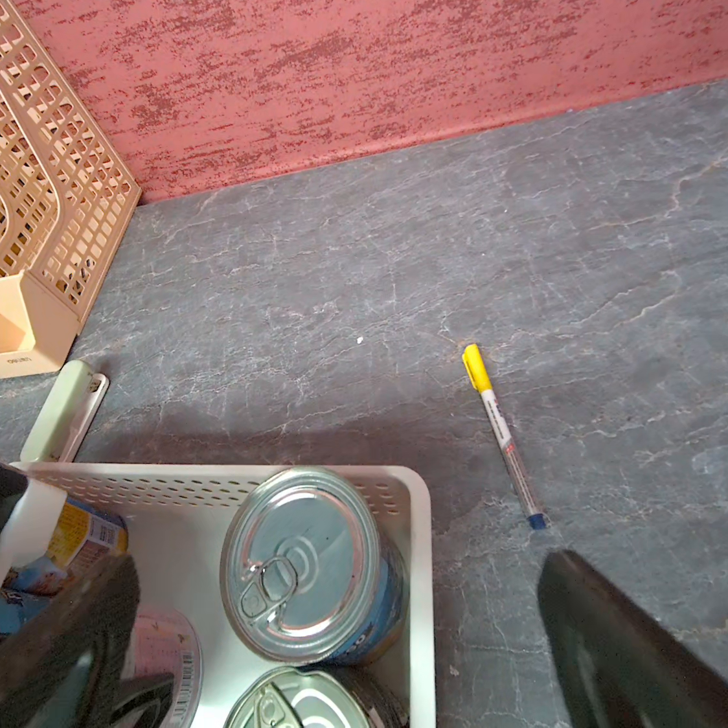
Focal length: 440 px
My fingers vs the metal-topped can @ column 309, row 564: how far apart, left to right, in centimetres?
Left by 1.2 cm.
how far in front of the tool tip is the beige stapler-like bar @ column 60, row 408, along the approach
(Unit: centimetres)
28.7 cm.
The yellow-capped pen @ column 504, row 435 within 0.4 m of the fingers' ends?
Yes.
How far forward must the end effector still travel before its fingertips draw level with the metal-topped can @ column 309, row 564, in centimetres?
8.7 cm.
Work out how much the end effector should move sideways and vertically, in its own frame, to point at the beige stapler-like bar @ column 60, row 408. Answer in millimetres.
Left by 268 mm, down by 165 mm.
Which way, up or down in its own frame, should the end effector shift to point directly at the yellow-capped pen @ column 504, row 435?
Down.
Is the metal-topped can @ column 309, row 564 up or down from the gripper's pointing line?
Down.
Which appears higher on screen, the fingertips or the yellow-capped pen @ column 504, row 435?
The yellow-capped pen @ column 504, row 435.
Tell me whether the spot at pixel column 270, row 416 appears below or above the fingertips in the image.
Above.
